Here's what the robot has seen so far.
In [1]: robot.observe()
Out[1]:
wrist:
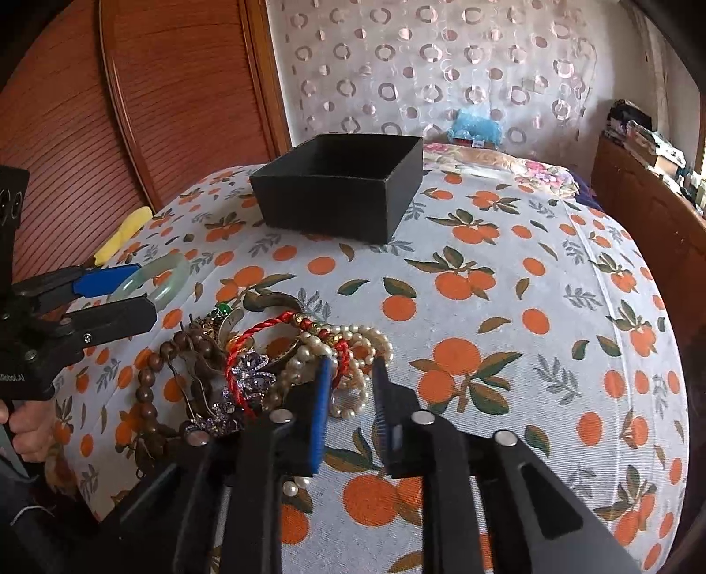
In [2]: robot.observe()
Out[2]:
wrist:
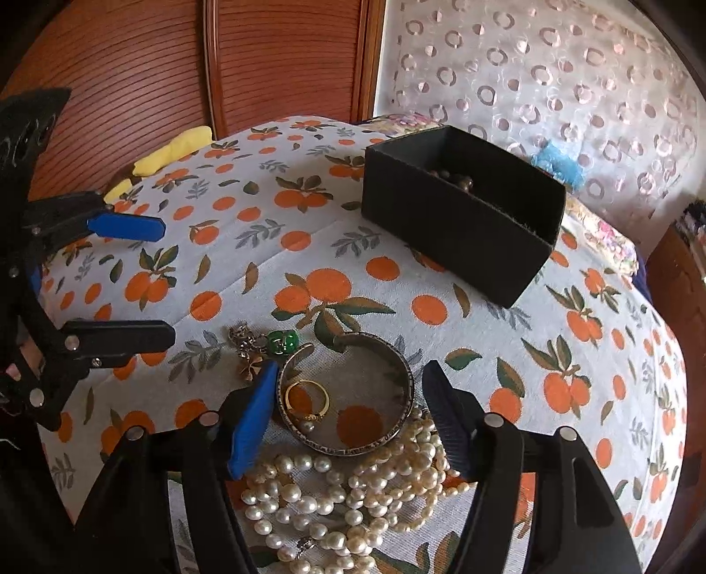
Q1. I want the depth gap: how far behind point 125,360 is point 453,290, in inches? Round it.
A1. about 3 in

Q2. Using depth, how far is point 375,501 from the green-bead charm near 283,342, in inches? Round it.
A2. about 3 in

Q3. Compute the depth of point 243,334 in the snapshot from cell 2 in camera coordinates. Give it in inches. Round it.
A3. about 5 in

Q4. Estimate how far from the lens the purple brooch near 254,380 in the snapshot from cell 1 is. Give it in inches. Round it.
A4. about 5 in

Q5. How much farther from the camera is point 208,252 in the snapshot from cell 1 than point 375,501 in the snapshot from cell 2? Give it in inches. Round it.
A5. 6 in

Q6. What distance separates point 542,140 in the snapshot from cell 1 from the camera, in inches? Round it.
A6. about 51 in

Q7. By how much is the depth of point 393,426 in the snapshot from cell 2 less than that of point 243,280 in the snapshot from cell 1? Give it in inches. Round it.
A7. 4 in

